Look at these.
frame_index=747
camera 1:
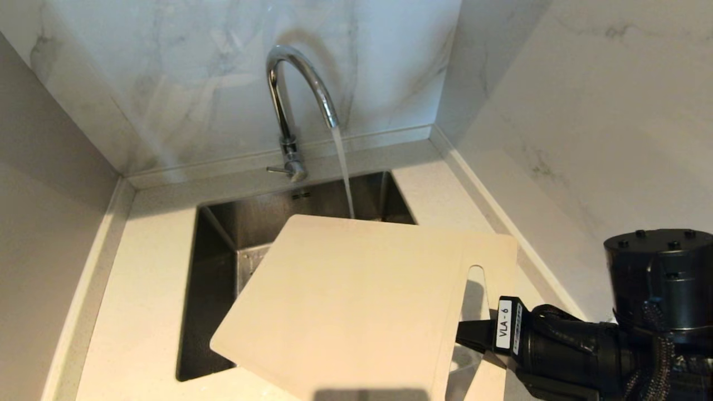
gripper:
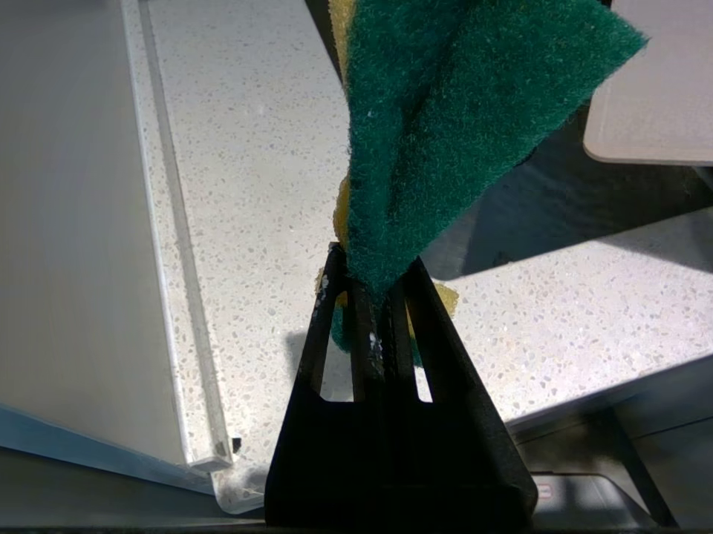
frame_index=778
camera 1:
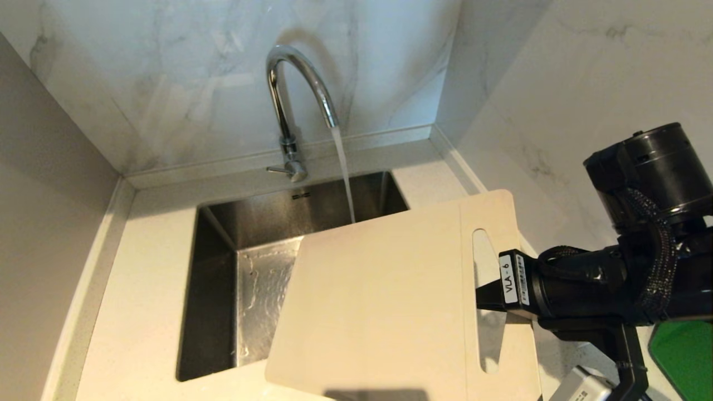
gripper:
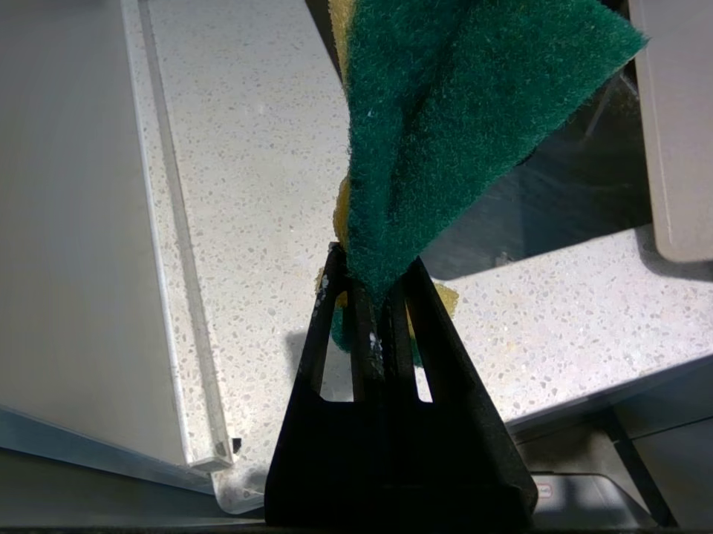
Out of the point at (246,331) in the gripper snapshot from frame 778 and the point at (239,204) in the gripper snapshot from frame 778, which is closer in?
the point at (246,331) in the gripper snapshot from frame 778
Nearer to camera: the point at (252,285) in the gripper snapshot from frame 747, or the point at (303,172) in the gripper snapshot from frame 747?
the point at (252,285) in the gripper snapshot from frame 747
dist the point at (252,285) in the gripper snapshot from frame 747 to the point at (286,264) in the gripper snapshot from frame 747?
0.030 m
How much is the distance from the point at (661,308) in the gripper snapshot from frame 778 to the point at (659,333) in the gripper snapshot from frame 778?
0.018 m
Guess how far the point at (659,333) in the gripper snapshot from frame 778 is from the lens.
0.324 m
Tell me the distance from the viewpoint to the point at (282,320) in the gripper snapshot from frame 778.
0.323 m
